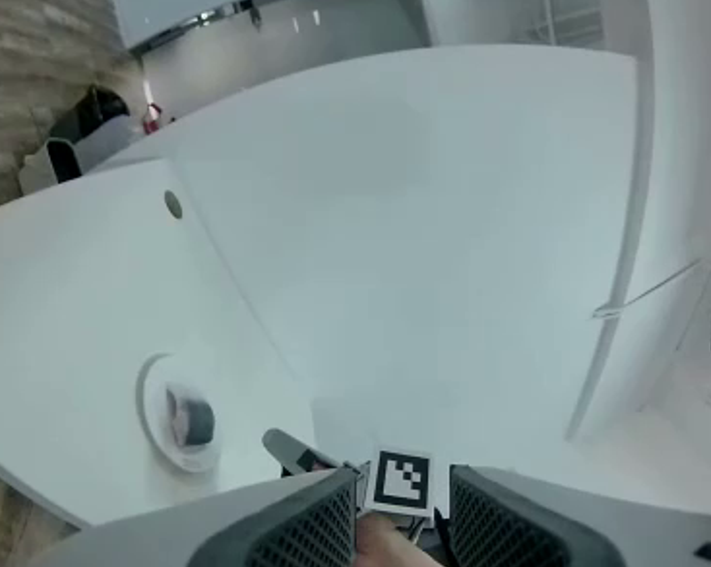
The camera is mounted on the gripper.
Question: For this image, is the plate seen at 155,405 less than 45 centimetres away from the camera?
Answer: Yep

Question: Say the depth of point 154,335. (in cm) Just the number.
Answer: 38.8

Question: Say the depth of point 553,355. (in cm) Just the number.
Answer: 117.0

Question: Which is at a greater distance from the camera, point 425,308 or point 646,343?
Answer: point 646,343

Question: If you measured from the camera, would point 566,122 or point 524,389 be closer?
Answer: point 566,122

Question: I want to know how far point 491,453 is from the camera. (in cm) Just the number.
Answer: 148.9

